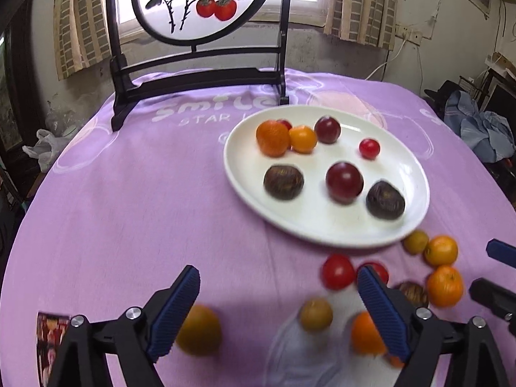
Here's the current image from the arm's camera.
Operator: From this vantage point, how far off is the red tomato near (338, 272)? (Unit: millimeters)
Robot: The red tomato near (338, 272) sits about 166 millimeters away.
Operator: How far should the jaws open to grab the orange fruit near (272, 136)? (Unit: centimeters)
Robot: About 3.8 centimeters, judging by the image.
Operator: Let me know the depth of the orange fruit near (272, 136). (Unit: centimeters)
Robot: It's roughly 24.8 centimeters from the lens.
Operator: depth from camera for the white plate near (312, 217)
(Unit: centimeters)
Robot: It's 21.6 centimeters away.
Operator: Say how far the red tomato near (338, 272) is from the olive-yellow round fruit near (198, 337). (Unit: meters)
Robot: 0.116 meters
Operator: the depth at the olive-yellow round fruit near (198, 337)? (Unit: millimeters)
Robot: Estimated at 123 millimeters.
